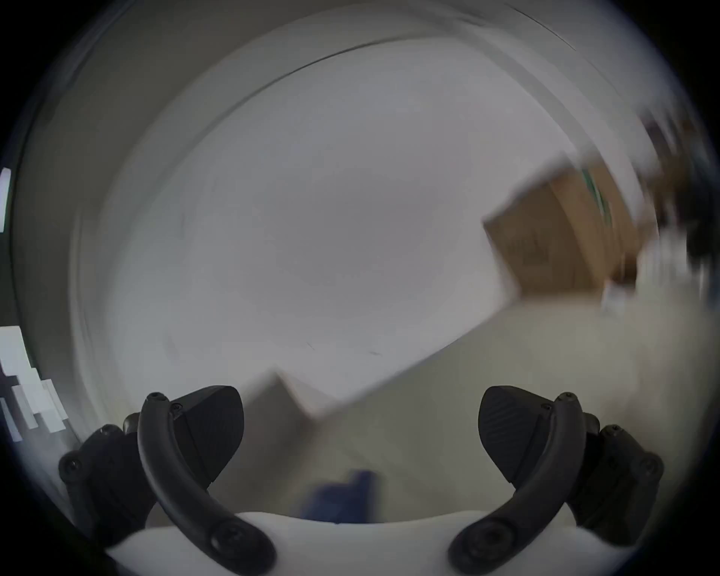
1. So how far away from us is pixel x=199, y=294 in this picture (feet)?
4.4
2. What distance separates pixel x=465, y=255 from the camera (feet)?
3.6
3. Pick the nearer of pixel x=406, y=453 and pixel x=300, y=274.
pixel x=406, y=453
